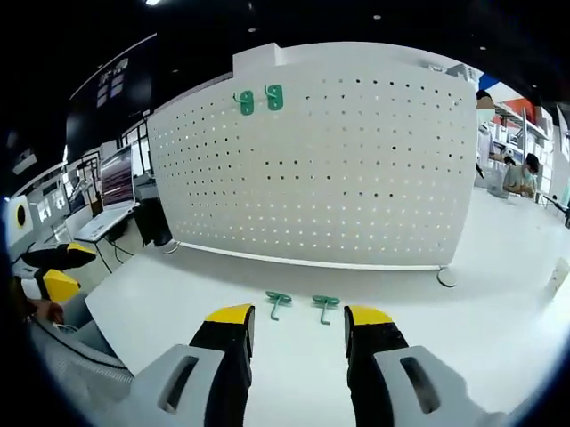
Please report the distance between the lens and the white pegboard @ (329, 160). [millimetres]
278
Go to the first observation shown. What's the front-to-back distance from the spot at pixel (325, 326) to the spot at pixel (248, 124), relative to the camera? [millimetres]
43
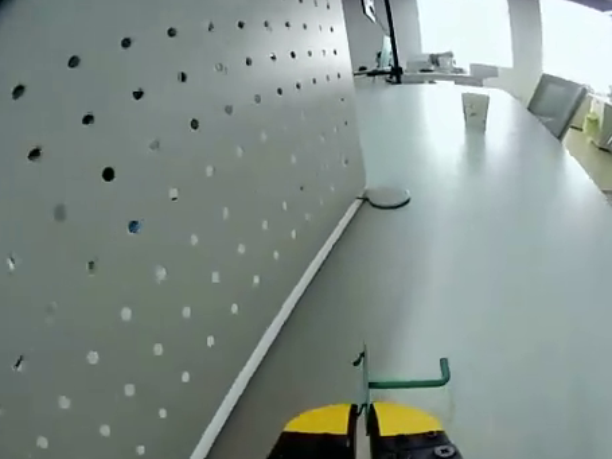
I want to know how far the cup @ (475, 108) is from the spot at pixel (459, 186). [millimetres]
350
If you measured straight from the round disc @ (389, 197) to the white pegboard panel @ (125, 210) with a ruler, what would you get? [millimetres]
289
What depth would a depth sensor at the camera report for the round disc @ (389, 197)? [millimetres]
331
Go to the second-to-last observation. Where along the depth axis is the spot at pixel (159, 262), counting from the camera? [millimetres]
396
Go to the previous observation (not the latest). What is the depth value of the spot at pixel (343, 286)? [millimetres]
313
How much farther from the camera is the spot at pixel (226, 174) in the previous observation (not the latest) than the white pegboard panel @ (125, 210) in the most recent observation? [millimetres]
232
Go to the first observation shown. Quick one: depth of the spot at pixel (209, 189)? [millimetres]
359
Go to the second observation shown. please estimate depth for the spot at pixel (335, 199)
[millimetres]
278
